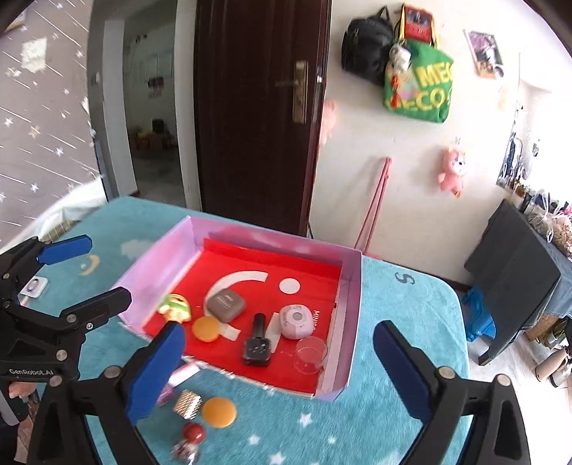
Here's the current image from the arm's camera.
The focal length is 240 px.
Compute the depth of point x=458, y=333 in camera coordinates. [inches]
11.6in.
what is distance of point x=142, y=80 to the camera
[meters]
3.107m.
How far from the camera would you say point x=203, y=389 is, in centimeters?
22.2cm.
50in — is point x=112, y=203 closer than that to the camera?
Yes.
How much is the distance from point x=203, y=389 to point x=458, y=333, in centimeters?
40.3cm.
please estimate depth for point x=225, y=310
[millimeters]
304mm.
